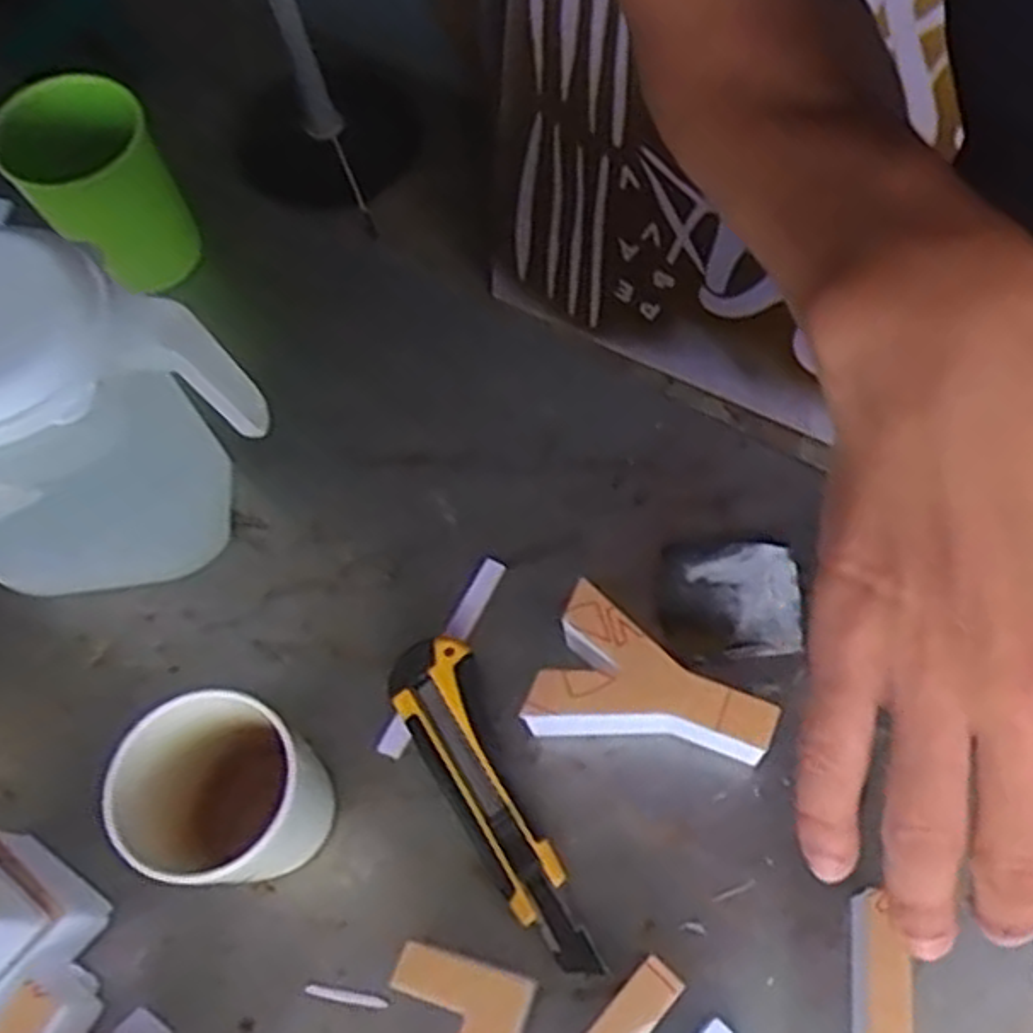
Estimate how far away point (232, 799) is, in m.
0.41
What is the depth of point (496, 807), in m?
0.47
